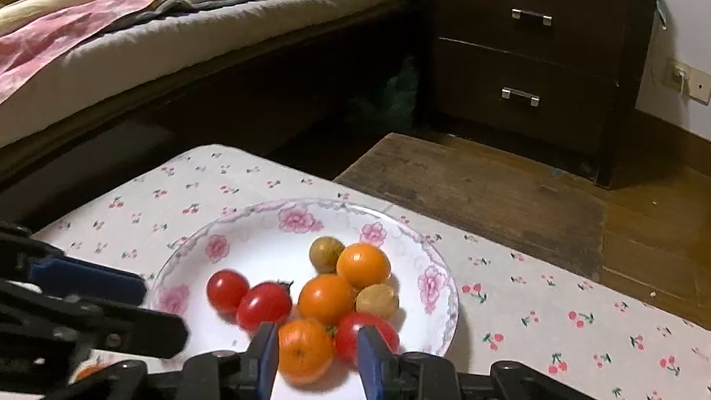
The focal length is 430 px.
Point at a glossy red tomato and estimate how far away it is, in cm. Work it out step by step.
Pixel: (268, 301)
Opposite edges: (236, 316), (290, 295)
Size in pixels = √((290 - 236)² + (316 - 295)²) = 58 px
Actual size ≈ 3.4 cm
Depth = focal length · actual size / size in pixels = 430 · 3.4 / 58 = 25.2 cm
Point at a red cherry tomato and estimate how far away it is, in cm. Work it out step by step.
Pixel: (226, 285)
Opposite edges: (214, 308), (236, 271)
Size in pixels = √((236 - 214)² + (308 - 271)²) = 43 px
Actual size ≈ 2.6 cm
Depth = focal length · actual size / size in pixels = 430 · 2.6 / 43 = 26.0 cm
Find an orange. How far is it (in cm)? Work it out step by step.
Pixel: (326, 298)
Opposite edges: (302, 289), (352, 308)
Size in pixels = √((352 - 302)² + (308 - 289)²) = 53 px
Actual size ≈ 3.1 cm
Depth = focal length · actual size / size in pixels = 430 · 3.1 / 53 = 25.2 cm
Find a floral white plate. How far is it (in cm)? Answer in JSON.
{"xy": [265, 241], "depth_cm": 30.9}
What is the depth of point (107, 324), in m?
0.133
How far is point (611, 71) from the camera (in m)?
0.703
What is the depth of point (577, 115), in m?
0.806
